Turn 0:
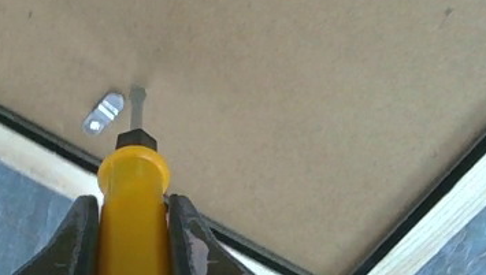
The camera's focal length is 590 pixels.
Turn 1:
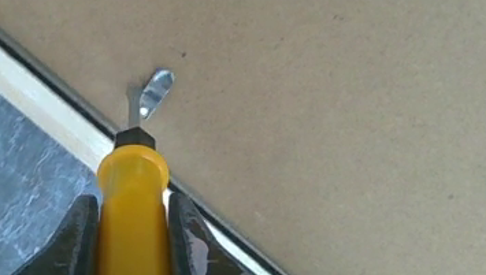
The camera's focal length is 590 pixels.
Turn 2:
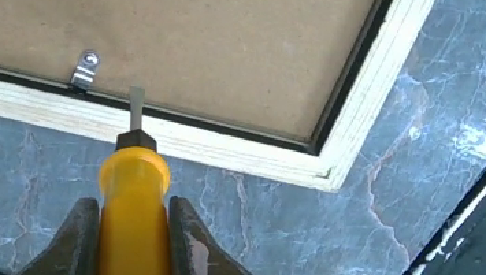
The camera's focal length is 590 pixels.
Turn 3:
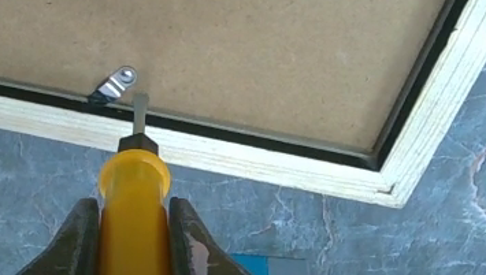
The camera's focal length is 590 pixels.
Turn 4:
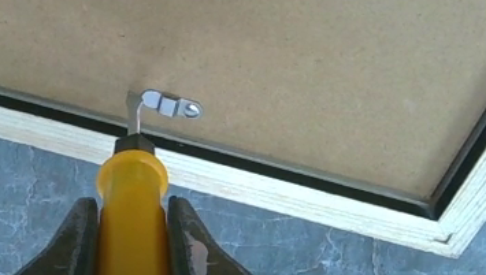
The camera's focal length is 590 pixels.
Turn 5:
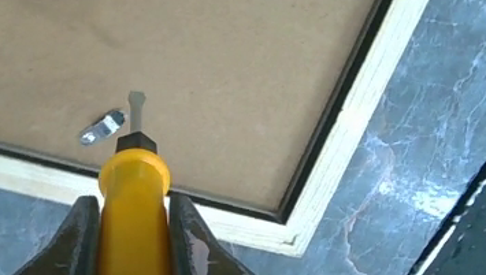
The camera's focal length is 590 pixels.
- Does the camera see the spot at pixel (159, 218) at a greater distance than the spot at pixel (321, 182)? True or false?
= False
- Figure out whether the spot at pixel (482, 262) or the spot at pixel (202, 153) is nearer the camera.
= spot at pixel (202, 153)
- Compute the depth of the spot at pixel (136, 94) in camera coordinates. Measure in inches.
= 9.4
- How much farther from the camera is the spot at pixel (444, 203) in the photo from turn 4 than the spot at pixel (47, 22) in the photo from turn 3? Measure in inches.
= 1.2
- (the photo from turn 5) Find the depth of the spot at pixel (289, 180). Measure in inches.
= 11.1
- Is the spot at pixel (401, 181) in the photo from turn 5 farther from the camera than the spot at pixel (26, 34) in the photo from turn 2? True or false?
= True
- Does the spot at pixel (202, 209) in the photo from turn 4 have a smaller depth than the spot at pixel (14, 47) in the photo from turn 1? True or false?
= False
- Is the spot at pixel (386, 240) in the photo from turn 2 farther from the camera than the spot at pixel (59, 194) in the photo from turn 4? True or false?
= True
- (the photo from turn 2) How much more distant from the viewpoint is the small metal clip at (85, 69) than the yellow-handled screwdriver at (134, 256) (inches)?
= 4.2
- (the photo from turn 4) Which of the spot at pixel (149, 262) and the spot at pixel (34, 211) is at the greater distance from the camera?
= spot at pixel (34, 211)
